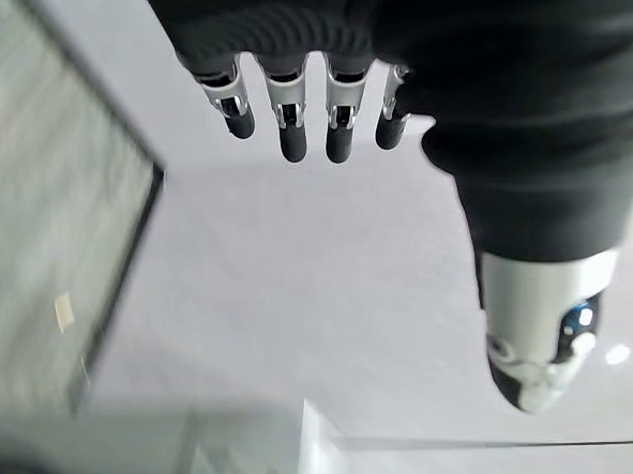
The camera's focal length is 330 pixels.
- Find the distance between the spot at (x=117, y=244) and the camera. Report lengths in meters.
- 1.107 m
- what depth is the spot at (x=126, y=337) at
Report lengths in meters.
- 0.923 m
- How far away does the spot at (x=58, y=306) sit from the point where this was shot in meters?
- 0.931 m
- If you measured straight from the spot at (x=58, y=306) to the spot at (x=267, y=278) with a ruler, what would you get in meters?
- 0.571 m
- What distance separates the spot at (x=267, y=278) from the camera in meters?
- 1.001 m
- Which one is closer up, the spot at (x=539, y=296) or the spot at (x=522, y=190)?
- the spot at (x=522, y=190)
